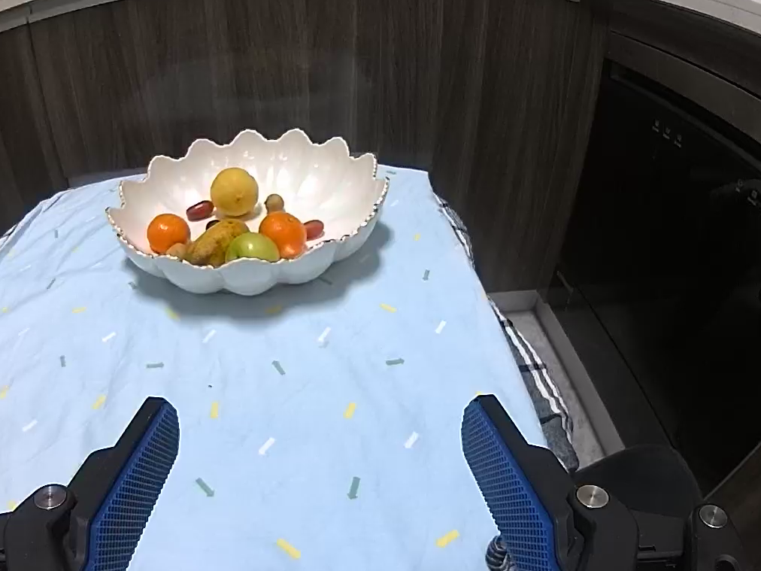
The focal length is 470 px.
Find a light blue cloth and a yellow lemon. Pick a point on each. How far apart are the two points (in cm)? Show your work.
Light blue cloth: pixel (201, 384), depth: about 33.9 cm
Yellow lemon: pixel (235, 192), depth: about 48.6 cm
Offset in the image plane: about 17.2 cm
Depth offset = 48.6 - 33.9 = 14.7 cm
Total distance = sqrt(offset in the image plane^2 + depth offset^2) = sqrt(17.2^2 + 14.7^2) = 22.6 cm
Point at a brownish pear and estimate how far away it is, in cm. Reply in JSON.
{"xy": [213, 243], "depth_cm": 41.0}
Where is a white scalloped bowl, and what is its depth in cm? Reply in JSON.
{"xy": [328, 180], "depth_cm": 53.1}
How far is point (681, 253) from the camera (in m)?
0.523
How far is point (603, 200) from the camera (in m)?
0.718
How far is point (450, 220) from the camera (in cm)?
49.7
